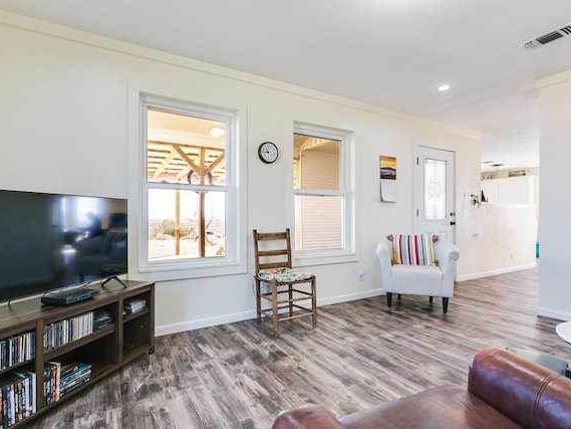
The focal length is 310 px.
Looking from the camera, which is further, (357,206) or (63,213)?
(357,206)

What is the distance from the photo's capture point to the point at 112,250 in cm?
221

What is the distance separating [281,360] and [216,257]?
1.26 m

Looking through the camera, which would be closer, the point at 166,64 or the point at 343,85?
the point at 166,64

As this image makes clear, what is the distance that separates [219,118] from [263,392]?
249cm

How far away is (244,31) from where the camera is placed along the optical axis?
241 cm

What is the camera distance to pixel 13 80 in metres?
2.13

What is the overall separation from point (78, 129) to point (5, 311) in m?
1.41

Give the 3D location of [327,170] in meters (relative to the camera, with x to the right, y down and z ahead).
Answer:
(0.53, -0.56, 3.93)

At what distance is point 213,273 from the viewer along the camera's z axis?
296 centimetres

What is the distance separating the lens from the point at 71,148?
2.33 meters

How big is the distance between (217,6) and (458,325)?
3.47 meters

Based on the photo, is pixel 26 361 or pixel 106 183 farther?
pixel 106 183

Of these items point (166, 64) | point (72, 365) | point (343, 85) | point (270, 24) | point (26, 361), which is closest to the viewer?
point (26, 361)

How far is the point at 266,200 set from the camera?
10.7 ft

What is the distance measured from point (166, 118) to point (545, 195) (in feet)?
13.1

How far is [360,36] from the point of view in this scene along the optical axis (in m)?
2.48

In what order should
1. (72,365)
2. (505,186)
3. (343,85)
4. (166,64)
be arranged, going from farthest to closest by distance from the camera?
(505,186) > (343,85) > (166,64) > (72,365)

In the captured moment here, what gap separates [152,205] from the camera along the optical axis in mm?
2808

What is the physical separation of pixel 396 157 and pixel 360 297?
1.99 metres

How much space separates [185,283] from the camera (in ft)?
9.30

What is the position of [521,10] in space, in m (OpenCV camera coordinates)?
(1.64, -1.42, 2.18)

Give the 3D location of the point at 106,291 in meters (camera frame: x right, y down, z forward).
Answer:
(-1.24, 0.53, 2.07)
